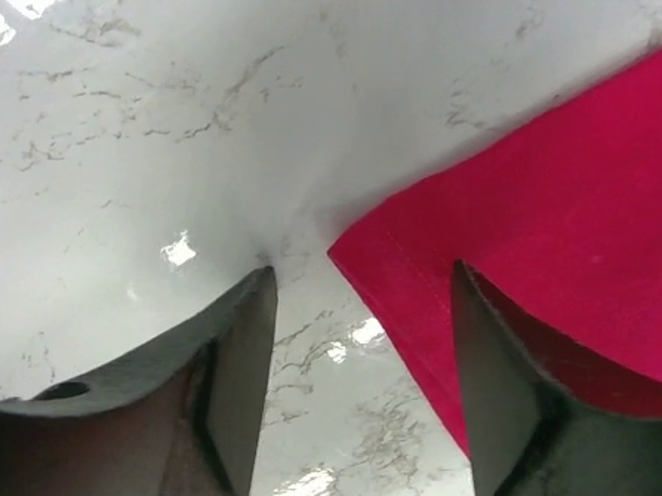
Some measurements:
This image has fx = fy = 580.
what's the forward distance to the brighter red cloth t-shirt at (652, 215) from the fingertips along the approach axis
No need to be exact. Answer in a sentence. Depth-wise, along the approach, the brighter red cloth t-shirt at (652, 215) lies in front of the fingers by 2 cm.
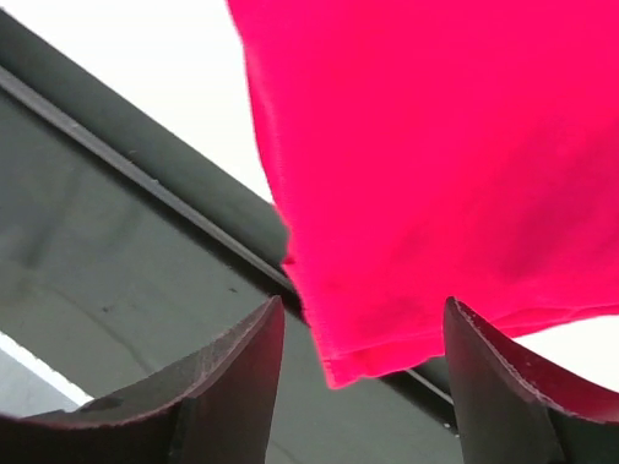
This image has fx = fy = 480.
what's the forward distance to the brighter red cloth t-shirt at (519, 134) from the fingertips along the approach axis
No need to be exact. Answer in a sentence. Depth-wise, along the approach, the brighter red cloth t-shirt at (519, 134) lies in front of the fingers by 5 cm.
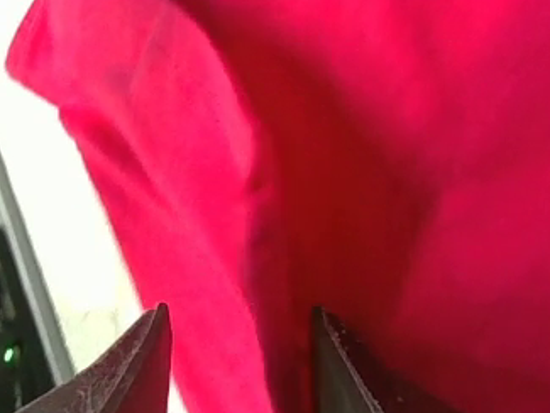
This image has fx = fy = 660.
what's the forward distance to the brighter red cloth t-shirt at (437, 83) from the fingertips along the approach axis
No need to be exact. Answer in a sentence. Depth-wise, along the approach, the brighter red cloth t-shirt at (437, 83) lies in front of the fingers by 2 cm.
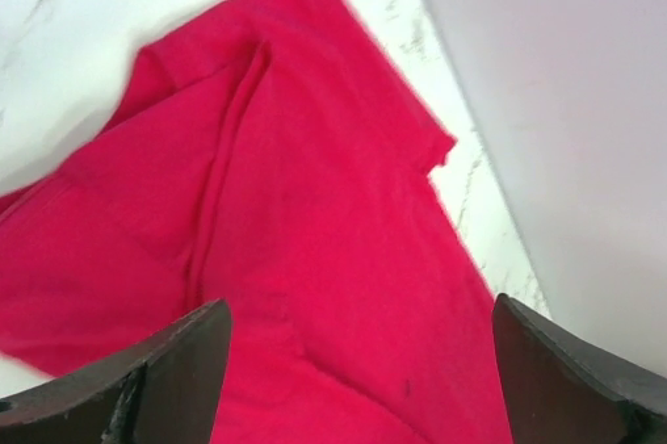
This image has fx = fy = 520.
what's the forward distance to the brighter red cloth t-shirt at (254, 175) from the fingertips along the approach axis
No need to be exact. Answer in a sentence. Depth-wise, along the approach, the brighter red cloth t-shirt at (254, 175) lies in front of the fingers by 18 cm.
